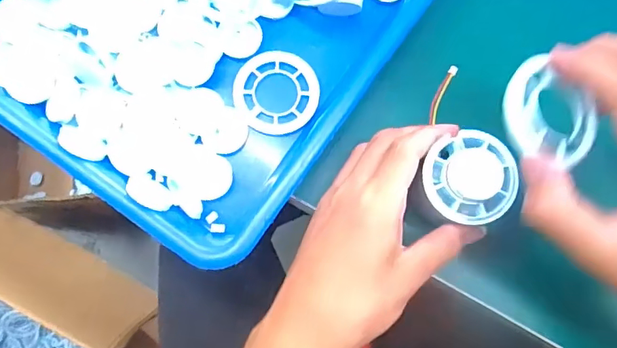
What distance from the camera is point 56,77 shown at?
32.6 cm

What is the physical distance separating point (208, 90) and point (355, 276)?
164 millimetres

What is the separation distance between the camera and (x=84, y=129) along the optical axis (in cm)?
31.6

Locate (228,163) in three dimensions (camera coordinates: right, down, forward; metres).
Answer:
(-0.054, -0.007, 0.327)

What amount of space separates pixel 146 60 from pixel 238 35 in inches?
2.54

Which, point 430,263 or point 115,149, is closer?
point 430,263

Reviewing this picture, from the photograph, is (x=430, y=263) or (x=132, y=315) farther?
(x=132, y=315)

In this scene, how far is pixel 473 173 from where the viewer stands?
0.924ft

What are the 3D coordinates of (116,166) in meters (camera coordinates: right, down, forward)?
(-0.126, -0.005, 0.319)

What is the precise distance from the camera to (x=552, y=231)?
229 mm

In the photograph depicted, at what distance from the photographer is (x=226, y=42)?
0.336 metres

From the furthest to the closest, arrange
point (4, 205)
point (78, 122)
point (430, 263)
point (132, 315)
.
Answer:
point (4, 205), point (132, 315), point (78, 122), point (430, 263)

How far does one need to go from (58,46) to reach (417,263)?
0.888ft

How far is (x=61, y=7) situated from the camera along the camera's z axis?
327 millimetres

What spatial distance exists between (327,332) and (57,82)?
0.791ft

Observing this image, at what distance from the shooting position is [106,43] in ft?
1.049

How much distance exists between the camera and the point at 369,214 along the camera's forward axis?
25.8 centimetres

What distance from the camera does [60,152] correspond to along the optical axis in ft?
1.002

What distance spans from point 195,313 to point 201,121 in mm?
261

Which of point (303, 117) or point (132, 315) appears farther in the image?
point (132, 315)

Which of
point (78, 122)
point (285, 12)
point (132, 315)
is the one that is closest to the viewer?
point (78, 122)

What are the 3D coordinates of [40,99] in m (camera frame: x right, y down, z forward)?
(-0.180, -0.050, 0.326)

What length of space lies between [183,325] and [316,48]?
1.073ft
